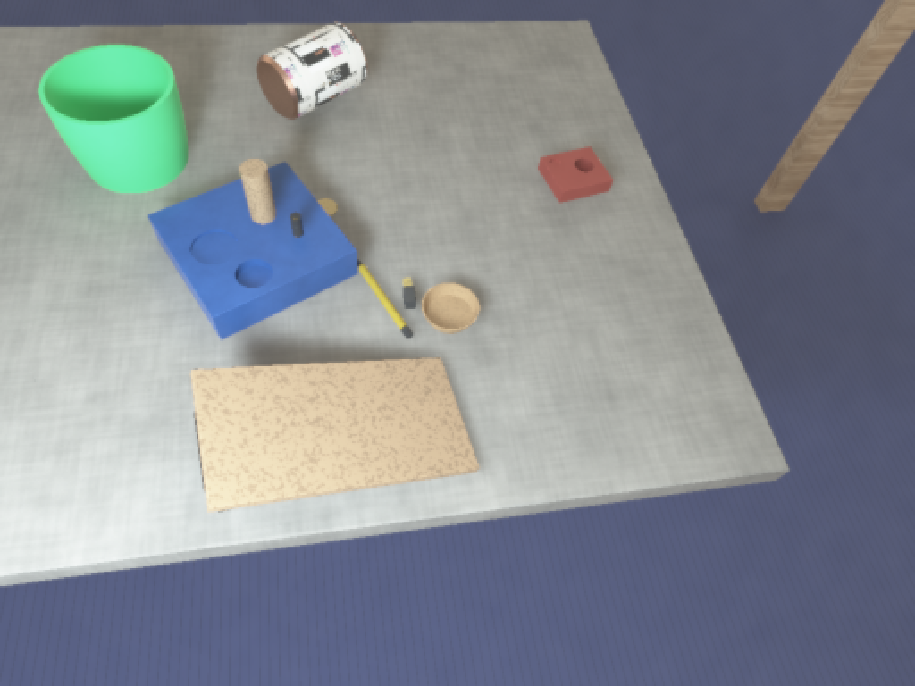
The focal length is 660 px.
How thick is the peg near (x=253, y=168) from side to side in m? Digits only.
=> 0.025
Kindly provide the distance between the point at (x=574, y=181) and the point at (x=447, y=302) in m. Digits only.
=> 0.220
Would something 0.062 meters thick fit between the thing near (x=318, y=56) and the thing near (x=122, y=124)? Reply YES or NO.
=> YES.
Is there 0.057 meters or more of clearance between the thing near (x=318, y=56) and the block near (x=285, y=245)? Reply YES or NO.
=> YES.
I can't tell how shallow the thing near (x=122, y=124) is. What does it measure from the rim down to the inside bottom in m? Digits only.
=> 0.089
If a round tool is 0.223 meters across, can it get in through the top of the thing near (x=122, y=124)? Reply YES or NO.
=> NO.
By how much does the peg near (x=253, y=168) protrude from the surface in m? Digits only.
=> 0.061
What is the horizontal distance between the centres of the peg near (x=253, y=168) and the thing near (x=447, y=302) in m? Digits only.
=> 0.205
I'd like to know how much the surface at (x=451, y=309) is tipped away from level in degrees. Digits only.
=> 0
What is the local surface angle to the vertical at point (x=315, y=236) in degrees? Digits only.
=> 90
